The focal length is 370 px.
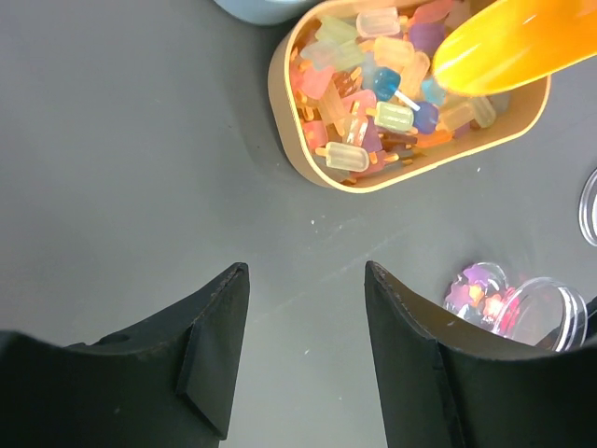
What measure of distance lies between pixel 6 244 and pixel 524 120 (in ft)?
1.063

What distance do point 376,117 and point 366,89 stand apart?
0.059ft

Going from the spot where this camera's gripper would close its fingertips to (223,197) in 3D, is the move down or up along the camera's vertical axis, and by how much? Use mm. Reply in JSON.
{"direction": "up", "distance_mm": 36}

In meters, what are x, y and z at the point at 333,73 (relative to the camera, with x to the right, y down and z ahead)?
(0.017, -0.087, 0.210)

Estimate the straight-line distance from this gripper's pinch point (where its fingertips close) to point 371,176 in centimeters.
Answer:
9.9

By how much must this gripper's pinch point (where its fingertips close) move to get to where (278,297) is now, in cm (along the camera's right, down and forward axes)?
(-1.8, 2.9, 9.5)

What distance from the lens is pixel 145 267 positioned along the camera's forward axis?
0.210m

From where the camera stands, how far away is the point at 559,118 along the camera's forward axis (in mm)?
315

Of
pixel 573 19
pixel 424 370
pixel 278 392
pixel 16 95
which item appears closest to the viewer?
pixel 424 370

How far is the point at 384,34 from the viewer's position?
221 millimetres

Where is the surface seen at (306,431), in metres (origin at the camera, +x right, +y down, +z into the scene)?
(0.002, 0.154, 0.269)

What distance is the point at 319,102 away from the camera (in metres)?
0.205

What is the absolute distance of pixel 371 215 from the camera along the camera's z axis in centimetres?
26.1

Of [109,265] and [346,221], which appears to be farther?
[346,221]

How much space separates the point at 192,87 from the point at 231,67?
26 millimetres

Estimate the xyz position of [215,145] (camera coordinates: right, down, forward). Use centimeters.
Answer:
(-5.2, -4.7, 21.4)

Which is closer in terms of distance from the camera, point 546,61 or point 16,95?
point 16,95

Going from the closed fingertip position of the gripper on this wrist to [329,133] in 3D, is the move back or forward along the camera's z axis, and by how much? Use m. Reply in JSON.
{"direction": "forward", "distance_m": 0.063}

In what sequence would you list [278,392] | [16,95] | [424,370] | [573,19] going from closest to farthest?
[424,370]
[16,95]
[573,19]
[278,392]

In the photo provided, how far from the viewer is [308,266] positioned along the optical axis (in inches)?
9.80

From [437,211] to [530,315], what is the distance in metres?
0.155

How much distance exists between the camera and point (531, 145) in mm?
308

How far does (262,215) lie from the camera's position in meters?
0.231

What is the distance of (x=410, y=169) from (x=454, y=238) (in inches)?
4.00

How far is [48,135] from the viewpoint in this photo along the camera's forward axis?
0.602 ft
